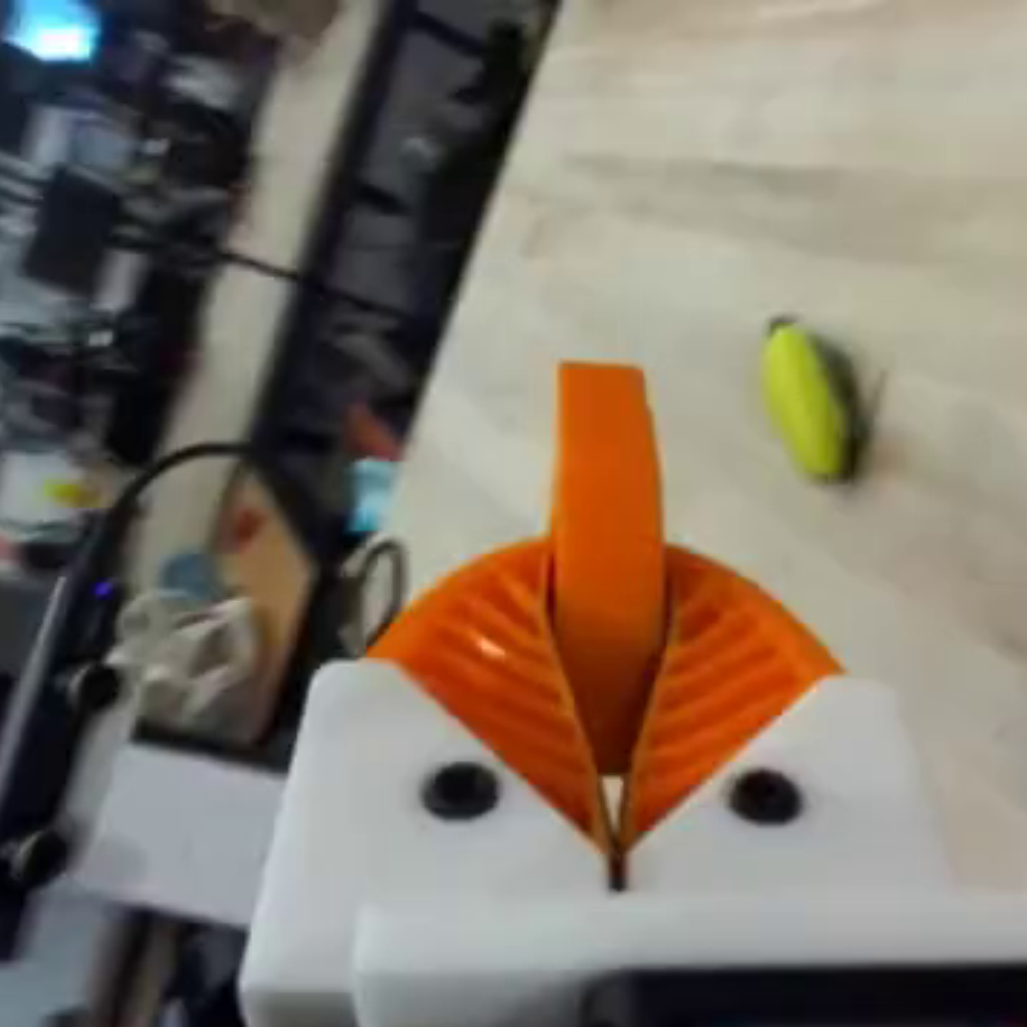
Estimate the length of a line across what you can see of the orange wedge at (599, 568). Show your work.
Physical size ≈ 1.9 cm
Opposite edges: (552, 568), (664, 568)
Apparent size = 664 - 552 = 112 px
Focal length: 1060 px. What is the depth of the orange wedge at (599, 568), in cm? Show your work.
Distance = focal length · physical size / apparent size = 1060 · 1.9 / 112 = 18.0 cm
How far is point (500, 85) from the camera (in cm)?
257.4
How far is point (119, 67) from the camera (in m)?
4.34
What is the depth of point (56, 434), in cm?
406.8
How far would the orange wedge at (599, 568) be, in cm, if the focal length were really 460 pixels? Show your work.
Distance = focal length · physical size / apparent size = 460 · 1.9 / 112 = 7.8 cm
